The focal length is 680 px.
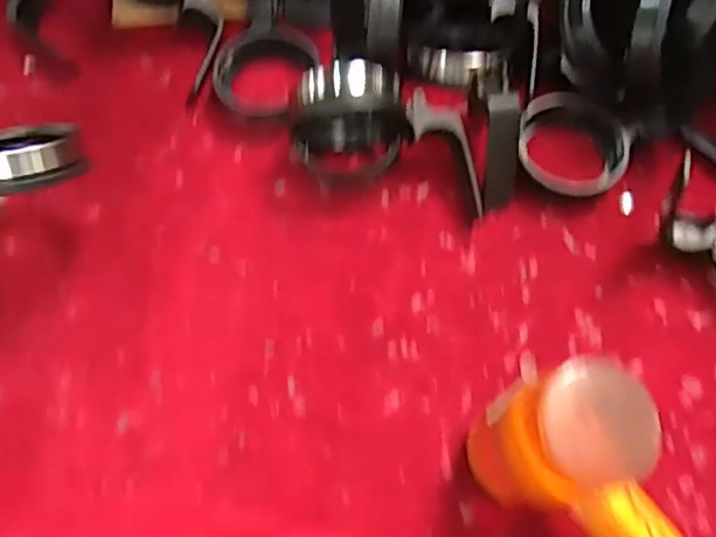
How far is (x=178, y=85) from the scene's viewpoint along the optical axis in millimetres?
483

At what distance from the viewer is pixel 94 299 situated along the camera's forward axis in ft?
1.340

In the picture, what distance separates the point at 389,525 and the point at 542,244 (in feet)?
0.633

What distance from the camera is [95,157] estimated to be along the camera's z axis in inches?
17.85

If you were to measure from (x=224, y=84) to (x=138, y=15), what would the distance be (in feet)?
0.341

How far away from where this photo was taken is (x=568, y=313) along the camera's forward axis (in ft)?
1.326

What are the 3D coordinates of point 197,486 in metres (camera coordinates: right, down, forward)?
(-0.085, 0.116, 0.359)

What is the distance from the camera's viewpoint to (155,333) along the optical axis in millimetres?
399

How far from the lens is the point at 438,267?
0.415 metres

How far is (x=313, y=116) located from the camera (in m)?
0.409

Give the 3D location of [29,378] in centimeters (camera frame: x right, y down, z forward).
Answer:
(-18.7, 6.3, 38.5)

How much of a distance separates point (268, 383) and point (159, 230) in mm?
125

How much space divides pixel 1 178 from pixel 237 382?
0.541 ft

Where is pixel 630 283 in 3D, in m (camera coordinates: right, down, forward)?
(0.166, 0.009, 0.412)

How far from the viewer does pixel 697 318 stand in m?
0.403

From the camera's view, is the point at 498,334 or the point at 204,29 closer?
the point at 498,334

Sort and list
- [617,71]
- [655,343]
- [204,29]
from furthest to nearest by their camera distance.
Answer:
[204,29] → [617,71] → [655,343]

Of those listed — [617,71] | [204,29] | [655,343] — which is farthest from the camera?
[204,29]

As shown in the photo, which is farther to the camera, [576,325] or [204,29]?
[204,29]

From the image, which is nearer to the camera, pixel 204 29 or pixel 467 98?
pixel 467 98

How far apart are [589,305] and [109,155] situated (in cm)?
32.6

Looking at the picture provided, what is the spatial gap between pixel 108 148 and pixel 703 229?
1.262ft

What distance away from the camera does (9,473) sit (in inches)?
14.16
